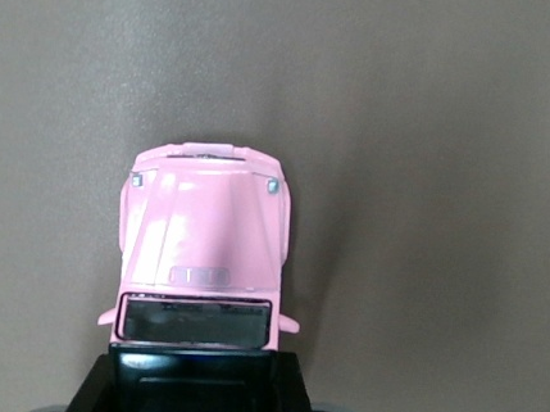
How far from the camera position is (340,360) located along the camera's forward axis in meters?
0.179

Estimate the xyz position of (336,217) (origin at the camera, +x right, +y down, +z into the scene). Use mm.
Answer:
(20, 4, 172)

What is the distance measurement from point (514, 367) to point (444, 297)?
3.6cm

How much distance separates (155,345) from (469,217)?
0.114 meters

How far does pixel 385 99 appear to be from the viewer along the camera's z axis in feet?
0.552

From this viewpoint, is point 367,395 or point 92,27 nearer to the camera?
point 92,27

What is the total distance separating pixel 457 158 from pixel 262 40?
7.6cm

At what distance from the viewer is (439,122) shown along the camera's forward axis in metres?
0.171

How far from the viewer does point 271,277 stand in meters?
0.136

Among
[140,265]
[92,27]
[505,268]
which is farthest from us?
[505,268]

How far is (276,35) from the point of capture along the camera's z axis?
16.3 cm

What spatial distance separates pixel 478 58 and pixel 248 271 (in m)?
0.106

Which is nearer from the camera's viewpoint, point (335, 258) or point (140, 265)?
point (140, 265)

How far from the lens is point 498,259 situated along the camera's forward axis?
17.8 cm

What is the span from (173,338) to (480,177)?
0.378 ft

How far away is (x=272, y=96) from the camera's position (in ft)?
0.543

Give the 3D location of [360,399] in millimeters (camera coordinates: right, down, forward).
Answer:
(30, 68, 181)

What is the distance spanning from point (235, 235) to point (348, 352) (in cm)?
7.2

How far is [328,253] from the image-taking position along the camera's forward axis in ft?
0.569

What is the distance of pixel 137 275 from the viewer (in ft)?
0.430

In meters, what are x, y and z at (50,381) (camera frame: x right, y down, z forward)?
(-0.081, 0.063, 0.173)

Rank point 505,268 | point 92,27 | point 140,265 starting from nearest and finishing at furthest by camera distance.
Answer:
1. point 140,265
2. point 92,27
3. point 505,268

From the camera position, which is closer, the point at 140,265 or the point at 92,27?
the point at 140,265
